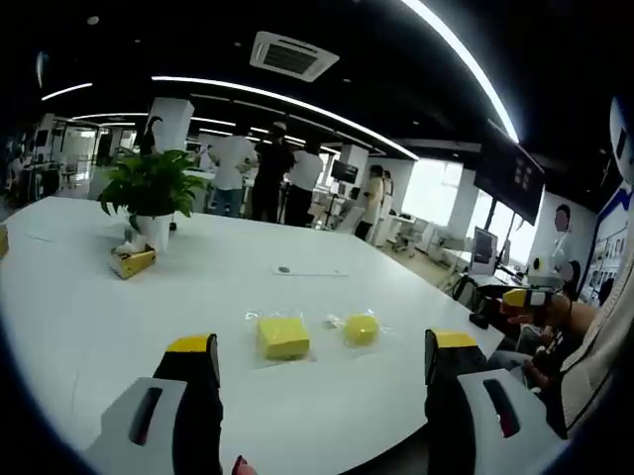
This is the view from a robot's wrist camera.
Looking at this photo, what's the depth of the round block?

Depth: 43.2 cm.

what is distance of the point at 406,254 to the camera

Close to 472.6 cm.

At which pixel can you see a square block, and how far away, in centimetres?

283,336, 34.7 cm

Of the potted plant and the point at 342,197, which sits deeper in the scene?

I think the point at 342,197.

